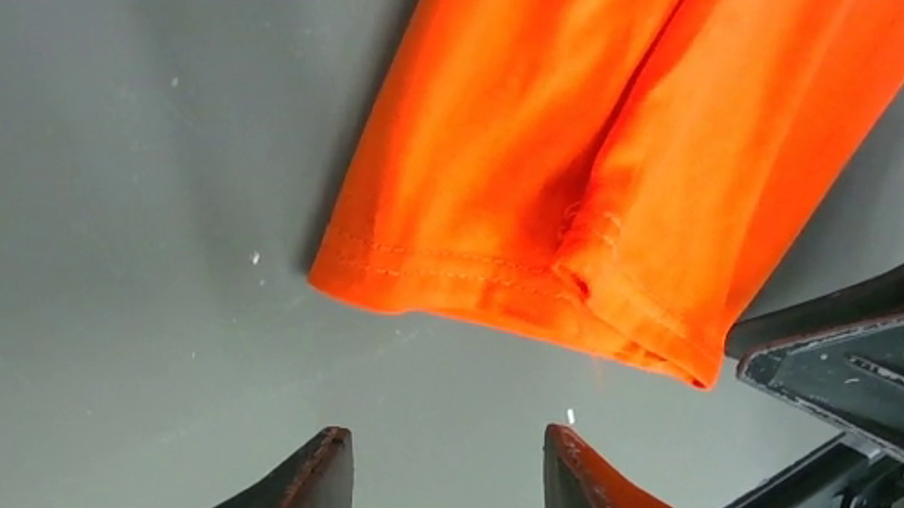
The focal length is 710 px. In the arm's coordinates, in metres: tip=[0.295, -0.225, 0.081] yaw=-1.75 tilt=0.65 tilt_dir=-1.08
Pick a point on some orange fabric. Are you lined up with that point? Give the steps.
Orange fabric: at (623, 106)
Going straight down, the gripper lands at: (327, 327)
Gap right in the picture: about 0.090 m
Gap up in the picture: about 0.054 m
Picture right, in the arm's axes = (cos(yaw), sin(yaw)) = (cos(-1.75), sin(-1.75)) = (-0.178, -0.984)
Picture up, in the arm's axes = (-sin(yaw), cos(yaw)) = (0.984, -0.178)
Move = gap right * picture right + gap up * picture up = 0.090 * (-0.178, -0.984) + 0.054 * (0.984, -0.178) = (0.037, -0.098) m
Goal = tip + move = (0.295, -0.225) + (0.037, -0.098) = (0.332, -0.323) m
Distance to move = sqrt(0.037^2 + (-0.098)^2) = 0.105 m
Lined up (within 0.02 m)? 0.105 >= 0.02, so no
